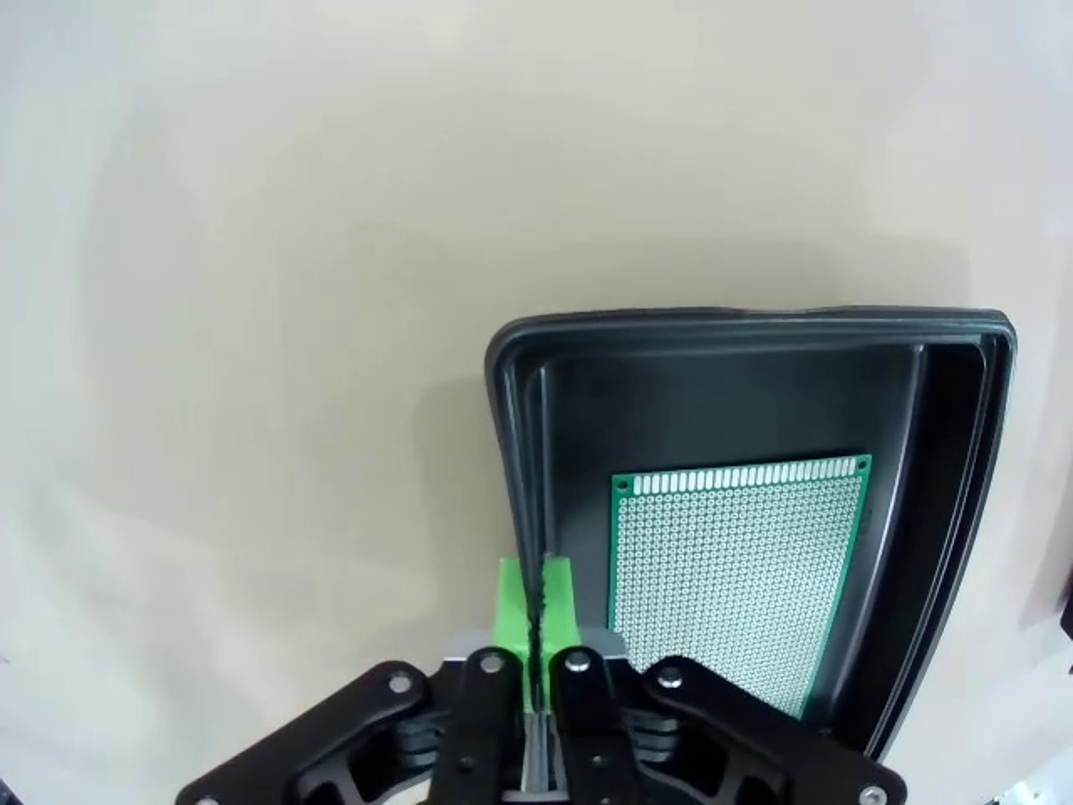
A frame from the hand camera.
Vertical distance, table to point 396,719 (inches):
2.6
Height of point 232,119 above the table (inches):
0.0
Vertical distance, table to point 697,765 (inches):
2.9
